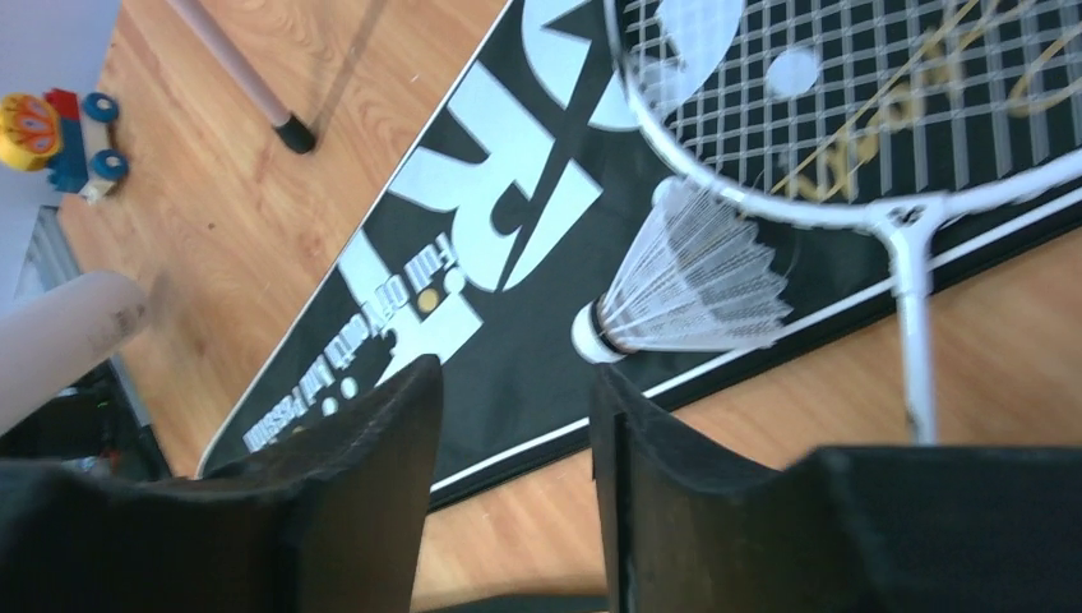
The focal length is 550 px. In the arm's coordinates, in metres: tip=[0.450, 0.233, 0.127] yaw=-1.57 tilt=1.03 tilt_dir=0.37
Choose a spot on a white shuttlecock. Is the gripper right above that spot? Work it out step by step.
White shuttlecock: at (689, 300)
Spot straight below the gripper: (641, 354)
Error right in the image ≈ 0.032 m
Error up in the image ≈ 0.020 m
Image right, in the arm's axes = (cos(yaw), sin(yaw)) = (cos(-1.57), sin(-1.57)) = (0.001, -1.000)
Image up, in the arm's axes = (-sin(yaw), cos(yaw)) = (1.000, 0.001)
Move = error right × image right + error up × image up = 0.032 × (0.001, -1.000) + 0.020 × (1.000, 0.001) = (0.020, -0.032) m
New position = tip + move = (0.450, 0.233) + (0.020, -0.032) = (0.470, 0.201) m
Length of the move = √(0.020² + (-0.032)²) = 0.038 m
Lined up (within 0.02 m)? 0.038 ≥ 0.02, so no
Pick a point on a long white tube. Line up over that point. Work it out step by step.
Long white tube: at (69, 326)
Spot straight below the gripper: (641, 354)
Error right in the image ≈ -0.426 m
Error up in the image ≈ 0.013 m
Image right, in the arm's axes = (cos(yaw), sin(yaw)) = (cos(-1.57), sin(-1.57)) = (0.001, -1.000)
Image up, in the arm's axes = (-sin(yaw), cos(yaw)) = (1.000, 0.001)
Move = error right × image right + error up × image up = -0.426 × (0.001, -1.000) + 0.013 × (1.000, 0.001) = (0.013, 0.426) m
New position = tip + move = (0.450, 0.233) + (0.013, 0.426) = (0.463, 0.659) m
Length of the move = √(0.013² + 0.426²) = 0.426 m
Lined up already (within 0.02 m)? 0.426 ≥ 0.02, so no
